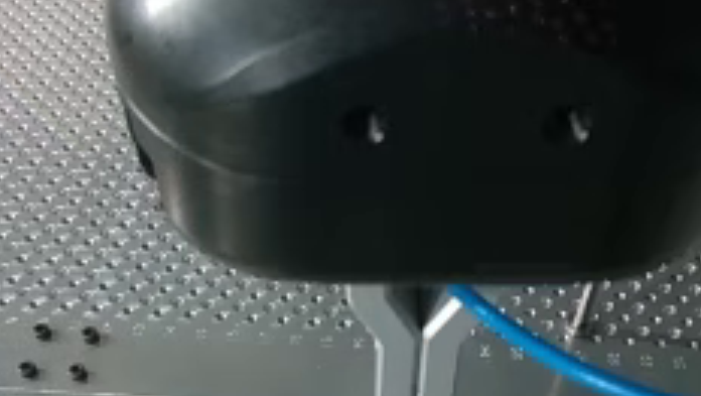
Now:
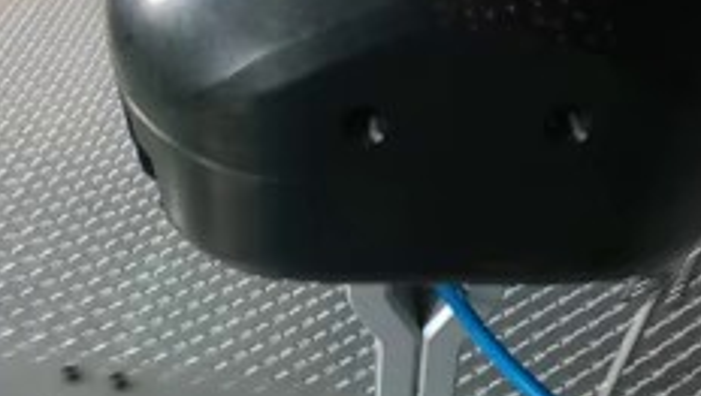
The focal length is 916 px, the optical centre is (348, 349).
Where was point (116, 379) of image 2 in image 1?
[88, 334]
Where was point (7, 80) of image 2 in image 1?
out of view
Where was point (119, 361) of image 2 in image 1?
[91, 316]
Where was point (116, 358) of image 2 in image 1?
[88, 313]
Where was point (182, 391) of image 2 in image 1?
[155, 341]
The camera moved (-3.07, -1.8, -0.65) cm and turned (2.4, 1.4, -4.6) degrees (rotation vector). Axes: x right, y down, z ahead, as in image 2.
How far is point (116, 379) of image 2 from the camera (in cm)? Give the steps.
Match in image 1: (88, 334)
Lens distortion: small
Without the rotation = (88, 334) rotated by (-2.4, -1.4, 4.6) degrees = (64, 351)
Shift in x = 64 - 116 = -52 px
Pixels from centre = 64 - 348 = -284 px
Depth = (focal length × move right - pixels from centre × move ahead) / shift = (916 × (-3.07) - (-284) × (-0.65)) / (-52) = (-2812.12 - 184.6) / (-52) = -2996.72 / (-52) = 57.6 cm
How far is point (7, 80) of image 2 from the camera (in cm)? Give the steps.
Match in image 1: out of view, so can't triangulate
Estimated depth ≈ 79.0 cm
